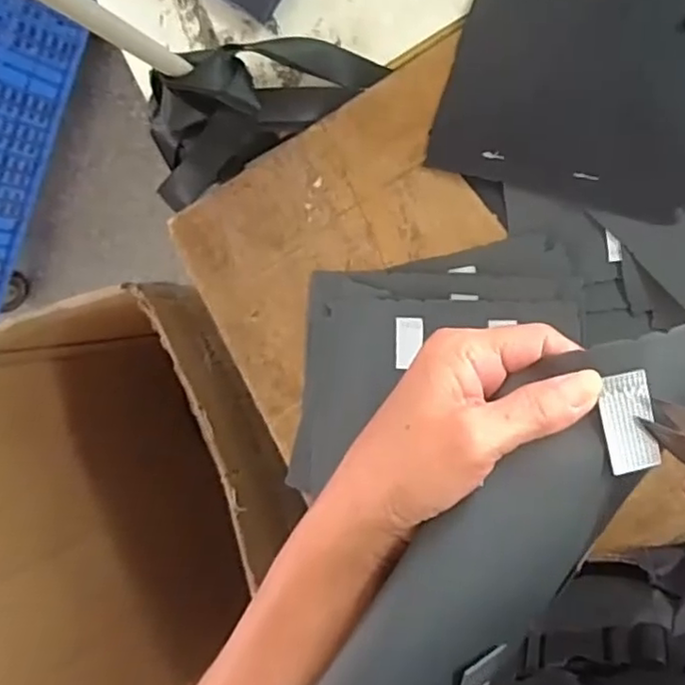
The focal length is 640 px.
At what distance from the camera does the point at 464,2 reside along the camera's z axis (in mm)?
462

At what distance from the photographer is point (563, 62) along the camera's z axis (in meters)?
0.40

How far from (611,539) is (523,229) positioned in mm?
227

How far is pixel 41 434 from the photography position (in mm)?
1053

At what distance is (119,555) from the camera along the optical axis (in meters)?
1.15

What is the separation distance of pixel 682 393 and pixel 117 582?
107.4cm

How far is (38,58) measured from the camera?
1373mm

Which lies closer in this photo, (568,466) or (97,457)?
(568,466)

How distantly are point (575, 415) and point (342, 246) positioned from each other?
0.30 meters

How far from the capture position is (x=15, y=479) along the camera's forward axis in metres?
1.03

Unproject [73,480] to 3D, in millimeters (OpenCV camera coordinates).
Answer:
(-376, 193, 1092)

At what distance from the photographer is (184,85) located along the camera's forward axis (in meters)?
0.47

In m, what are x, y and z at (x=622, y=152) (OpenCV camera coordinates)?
(0.186, -0.127, 0.389)

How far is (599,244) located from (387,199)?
16.1cm

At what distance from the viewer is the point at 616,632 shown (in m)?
0.35

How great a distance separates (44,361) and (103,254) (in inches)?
26.02

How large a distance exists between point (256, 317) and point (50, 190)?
1352mm

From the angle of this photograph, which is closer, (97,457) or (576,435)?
(576,435)

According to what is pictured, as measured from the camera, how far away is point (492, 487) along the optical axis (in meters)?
0.24

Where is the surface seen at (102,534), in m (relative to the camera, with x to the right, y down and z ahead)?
(-0.345, 0.285, 1.131)
